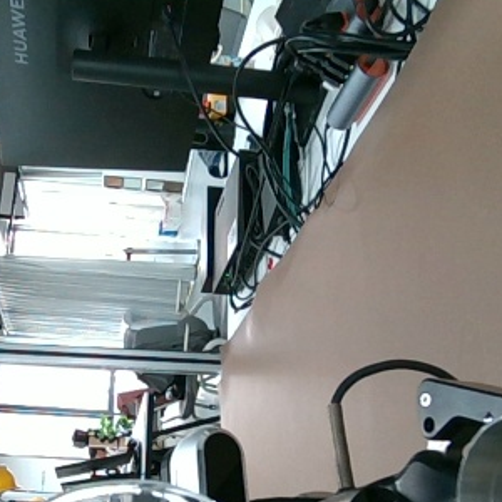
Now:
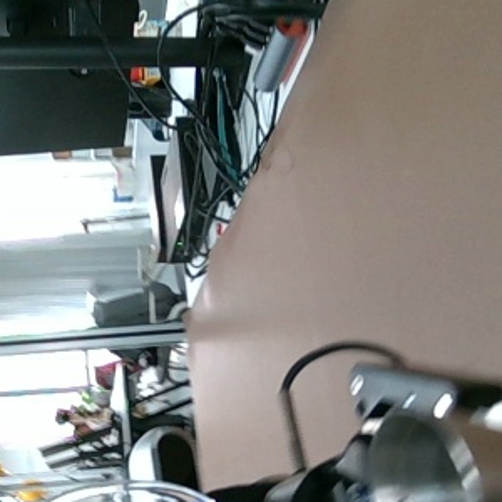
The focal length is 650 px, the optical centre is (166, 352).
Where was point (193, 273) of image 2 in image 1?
[237, 305]
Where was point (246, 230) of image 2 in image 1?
[300, 264]
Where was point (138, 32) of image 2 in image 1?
[214, 61]
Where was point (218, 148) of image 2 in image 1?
[281, 180]
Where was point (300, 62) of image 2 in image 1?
[377, 101]
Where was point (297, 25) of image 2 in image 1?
[379, 65]
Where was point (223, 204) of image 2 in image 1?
[277, 239]
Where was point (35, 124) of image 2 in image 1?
[102, 140]
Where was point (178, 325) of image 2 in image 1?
[213, 356]
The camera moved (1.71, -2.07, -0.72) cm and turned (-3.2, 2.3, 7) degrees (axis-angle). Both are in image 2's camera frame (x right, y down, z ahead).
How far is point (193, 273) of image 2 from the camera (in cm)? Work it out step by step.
Same point in image 1: (237, 305)
Lens distortion: small
Corrected for the turn = (237, 305) rotated by (3.2, -2.3, -7) degrees = (203, 262)
Disparity in y = 262 - 273 = -11 px
Pixels from centre = 262 - 352 = -90 px
Depth = (focal length · move down - pixels from centre · move ahead) / disparity = (650 · (-2.07) - (-90) · (-0.72)) / (-11) = (-1345.5 - 64.8) / (-11) = -1410.3 / (-11) = 128.2 cm
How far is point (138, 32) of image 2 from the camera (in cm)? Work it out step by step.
Same point in image 1: (214, 61)
Lens distortion: small
Corrected for the turn = (214, 61) rotated by (3.2, -2.3, -7) degrees = (150, 14)
Disparity in y = 14 - 32 = -18 px
Pixels from centre = 14 - 352 = -338 px
Depth = (focal length · move down - pixels from centre · move ahead) / disparity = (650 · (-2.07) - (-338) · (-0.72)) / (-18) = (-1345.5 - 243.36) / (-18) = -1588.86 / (-18) = 88.3 cm
